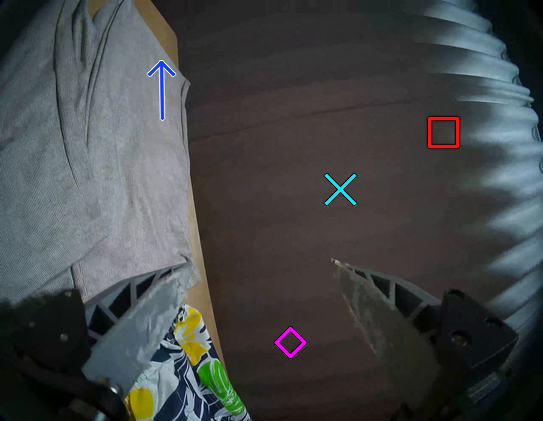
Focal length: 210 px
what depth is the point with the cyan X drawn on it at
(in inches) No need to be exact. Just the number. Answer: 35
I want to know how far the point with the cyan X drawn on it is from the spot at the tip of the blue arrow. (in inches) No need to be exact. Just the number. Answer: 30
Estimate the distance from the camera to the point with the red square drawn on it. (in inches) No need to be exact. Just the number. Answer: 33
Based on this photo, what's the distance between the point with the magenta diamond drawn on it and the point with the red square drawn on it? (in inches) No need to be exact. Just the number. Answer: 48
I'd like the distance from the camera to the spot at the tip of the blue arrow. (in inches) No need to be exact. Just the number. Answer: 14
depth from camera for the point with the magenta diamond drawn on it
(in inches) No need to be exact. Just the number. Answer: 35
